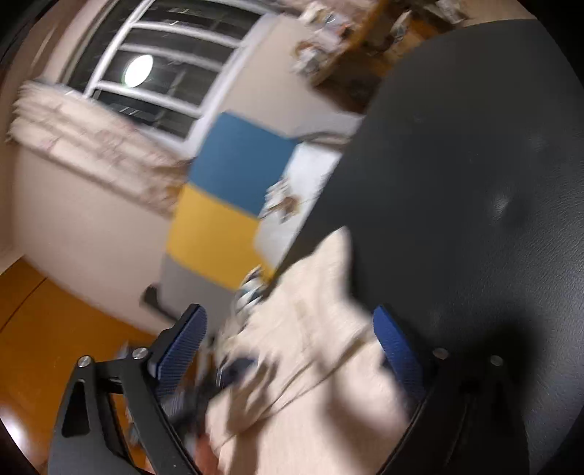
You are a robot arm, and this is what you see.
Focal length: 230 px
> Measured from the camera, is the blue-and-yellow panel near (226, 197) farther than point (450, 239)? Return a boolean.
true
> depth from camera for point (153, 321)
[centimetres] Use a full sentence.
The distance between the lens and point (153, 321) is 145.1 centimetres.
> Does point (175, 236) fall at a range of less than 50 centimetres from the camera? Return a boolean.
false
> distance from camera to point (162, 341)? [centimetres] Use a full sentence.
From where the picture was taken, point (162, 341) is about 7.8 centimetres away.
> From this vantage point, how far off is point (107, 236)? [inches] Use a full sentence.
The estimated depth of point (107, 236) from the camera is 45.3 inches.
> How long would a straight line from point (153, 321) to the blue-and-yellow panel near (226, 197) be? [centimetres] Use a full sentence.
The direct distance between point (153, 321) and the blue-and-yellow panel near (226, 197) works out to 123.1 centimetres.
